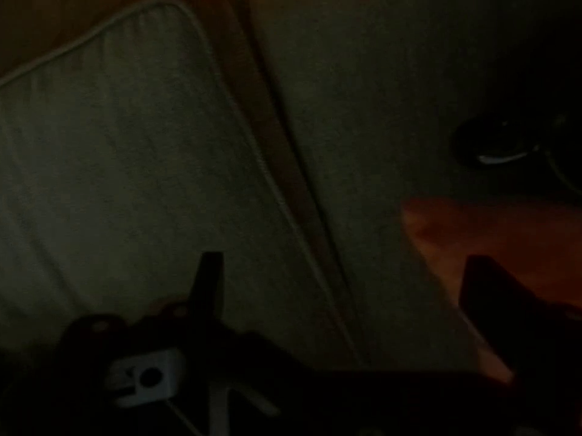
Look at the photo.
**Locate an orange pillow and estimate the distance from the camera (meters).**
<545, 254>, 0.205 m

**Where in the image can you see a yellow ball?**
not in this picture

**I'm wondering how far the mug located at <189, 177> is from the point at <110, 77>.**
no mug in this image

**What's the range from the camera to the point at <364, 63>?**
0.300 m

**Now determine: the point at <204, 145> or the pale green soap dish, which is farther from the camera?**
can't see any pale green soap dish

